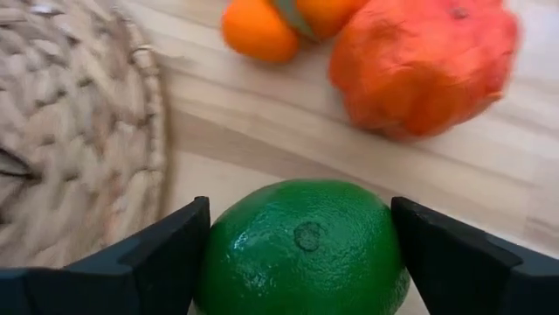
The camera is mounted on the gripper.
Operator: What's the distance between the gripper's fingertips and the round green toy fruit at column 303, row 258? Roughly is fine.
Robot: Around 0.03 m, I'd say.
